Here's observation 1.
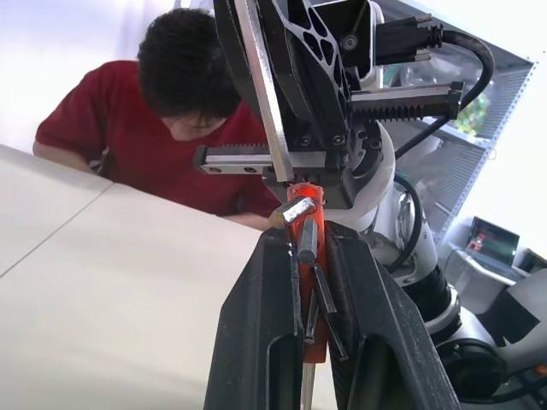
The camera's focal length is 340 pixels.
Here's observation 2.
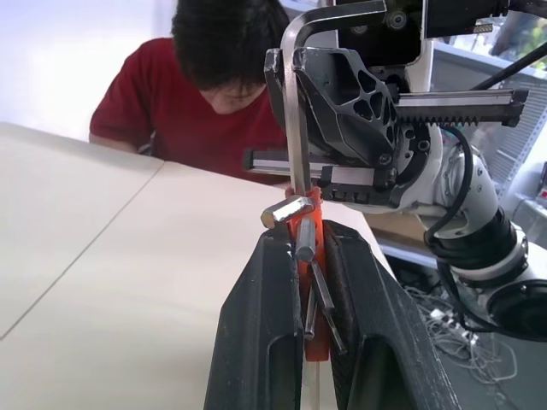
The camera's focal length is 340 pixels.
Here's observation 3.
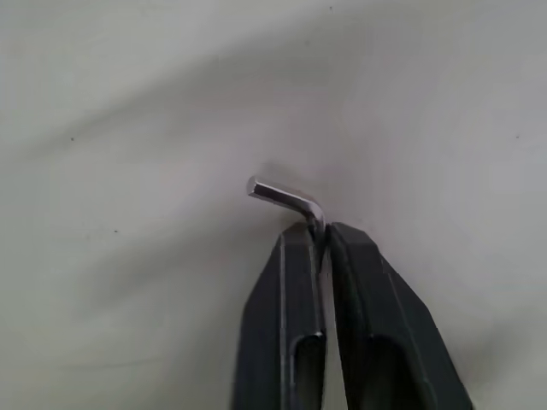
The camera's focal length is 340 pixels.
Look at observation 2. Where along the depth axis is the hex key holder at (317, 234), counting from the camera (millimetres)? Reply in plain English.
From the lens, the hex key holder at (317, 234) is about 86 millimetres away.
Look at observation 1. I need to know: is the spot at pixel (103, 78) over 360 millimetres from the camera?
yep
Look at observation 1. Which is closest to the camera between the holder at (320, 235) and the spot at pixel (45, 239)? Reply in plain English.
Of the holder at (320, 235) and the spot at pixel (45, 239), the one in front from the camera's view is the holder at (320, 235).
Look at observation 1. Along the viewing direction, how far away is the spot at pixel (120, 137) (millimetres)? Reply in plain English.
The estimated depth of the spot at pixel (120, 137) from the camera is 707 millimetres.
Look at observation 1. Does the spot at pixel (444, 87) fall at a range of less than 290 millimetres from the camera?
yep
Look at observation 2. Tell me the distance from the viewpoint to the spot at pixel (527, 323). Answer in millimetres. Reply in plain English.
The z-distance from the camera to the spot at pixel (527, 323) is 260 millimetres.
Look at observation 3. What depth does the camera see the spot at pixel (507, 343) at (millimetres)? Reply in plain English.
The camera depth at the spot at pixel (507, 343) is 98 millimetres.
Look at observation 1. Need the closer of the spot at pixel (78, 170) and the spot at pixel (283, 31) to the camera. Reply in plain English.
When the spot at pixel (78, 170) and the spot at pixel (283, 31) are compared by distance to the camera, the closer is the spot at pixel (283, 31).
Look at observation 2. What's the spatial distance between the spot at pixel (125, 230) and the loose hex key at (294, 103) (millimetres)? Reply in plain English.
The spot at pixel (125, 230) and the loose hex key at (294, 103) are 387 millimetres apart.
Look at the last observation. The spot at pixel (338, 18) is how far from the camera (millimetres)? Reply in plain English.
Relative to the camera, the spot at pixel (338, 18) sits at a depth of 109 millimetres.
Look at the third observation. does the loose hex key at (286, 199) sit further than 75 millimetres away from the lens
yep
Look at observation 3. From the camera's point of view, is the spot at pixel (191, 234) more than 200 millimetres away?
nope
